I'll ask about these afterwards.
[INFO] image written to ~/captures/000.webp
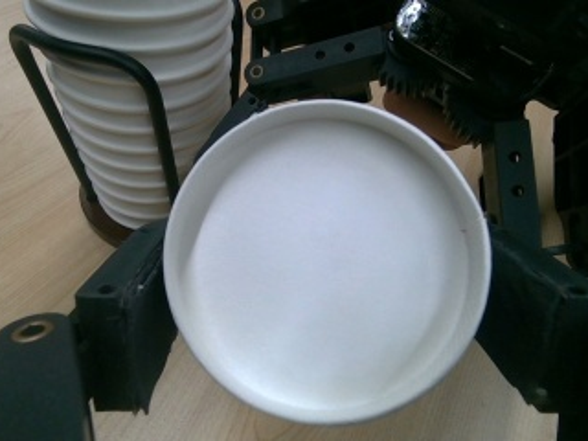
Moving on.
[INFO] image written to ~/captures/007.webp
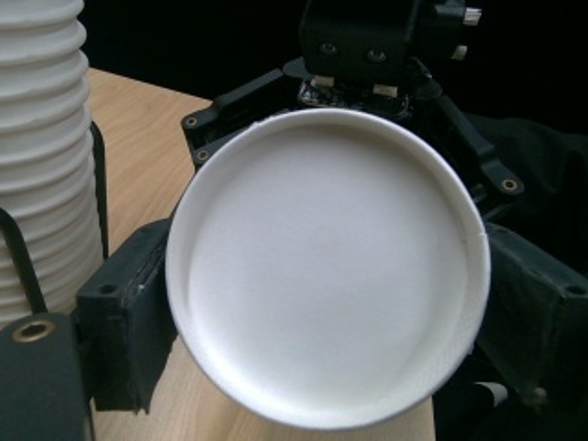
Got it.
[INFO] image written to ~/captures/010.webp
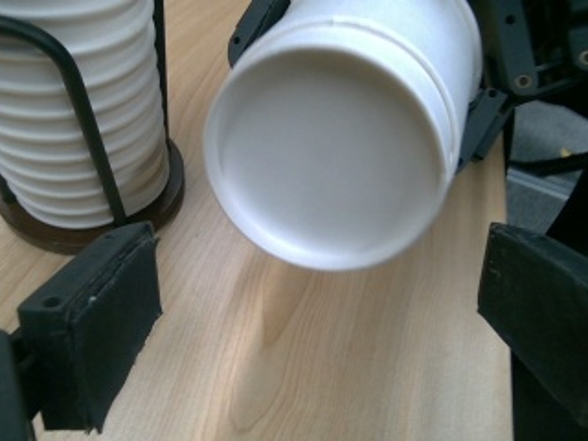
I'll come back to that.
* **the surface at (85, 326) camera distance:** 6 cm.
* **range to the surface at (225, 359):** 20 cm.
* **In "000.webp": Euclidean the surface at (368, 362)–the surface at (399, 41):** 10 cm.
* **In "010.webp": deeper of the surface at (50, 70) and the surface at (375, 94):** The surface at (50, 70).
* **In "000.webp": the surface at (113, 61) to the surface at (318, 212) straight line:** 12 cm.
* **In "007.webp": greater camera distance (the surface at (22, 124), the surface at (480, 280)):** The surface at (22, 124).
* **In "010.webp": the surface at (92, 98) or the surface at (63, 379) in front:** The surface at (63, 379).
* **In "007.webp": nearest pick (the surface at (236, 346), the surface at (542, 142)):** The surface at (236, 346).
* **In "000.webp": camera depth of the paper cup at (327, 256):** 8 cm.
